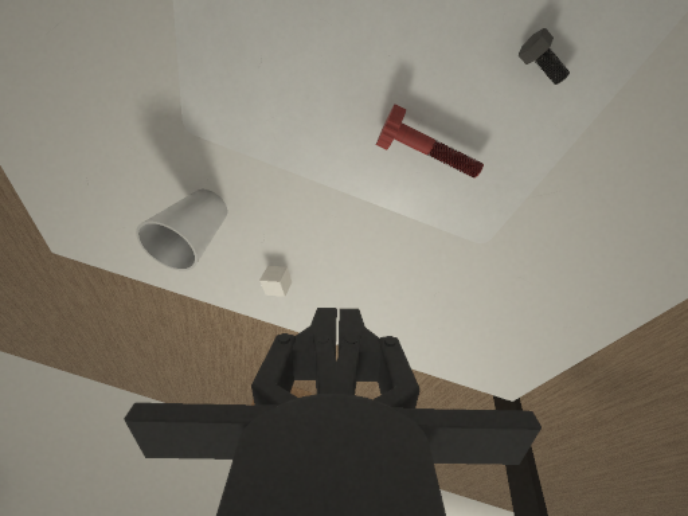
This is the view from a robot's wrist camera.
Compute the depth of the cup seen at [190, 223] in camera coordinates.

~33.5 cm.

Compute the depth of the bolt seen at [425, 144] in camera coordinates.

~27.2 cm.

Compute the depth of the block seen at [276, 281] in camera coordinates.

~43.3 cm.

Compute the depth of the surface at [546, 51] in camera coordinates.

~22.4 cm.

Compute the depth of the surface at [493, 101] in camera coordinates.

~26.3 cm.

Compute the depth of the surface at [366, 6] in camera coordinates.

~23.8 cm.

